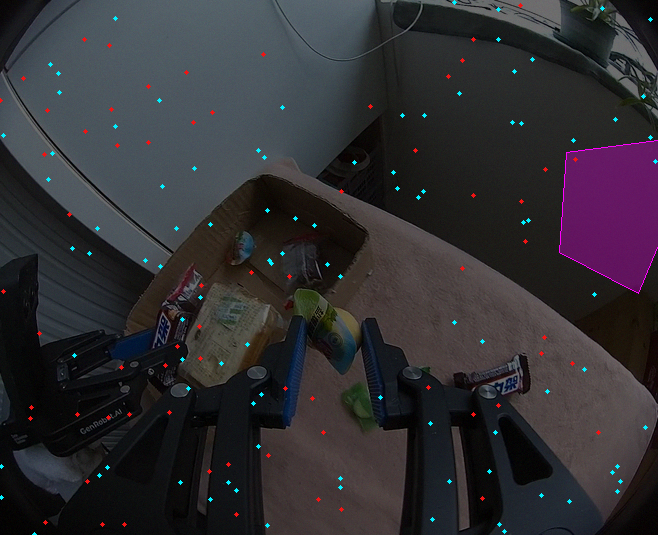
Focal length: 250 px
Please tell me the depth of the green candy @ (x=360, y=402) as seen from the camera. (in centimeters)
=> 20.7 cm.
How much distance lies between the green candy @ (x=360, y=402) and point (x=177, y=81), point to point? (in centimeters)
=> 39.9 cm.
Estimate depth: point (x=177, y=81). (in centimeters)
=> 19.9 cm.
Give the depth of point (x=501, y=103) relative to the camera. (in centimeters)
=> 36.1 cm.
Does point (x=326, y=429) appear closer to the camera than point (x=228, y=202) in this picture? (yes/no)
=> Yes.
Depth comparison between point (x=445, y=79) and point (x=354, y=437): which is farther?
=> Point (x=445, y=79).
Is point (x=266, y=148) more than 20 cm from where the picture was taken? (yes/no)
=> Yes.
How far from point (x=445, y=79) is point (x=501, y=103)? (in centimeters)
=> 13.8 cm.
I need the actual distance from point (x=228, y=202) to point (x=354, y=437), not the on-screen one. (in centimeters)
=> 28.2 cm.
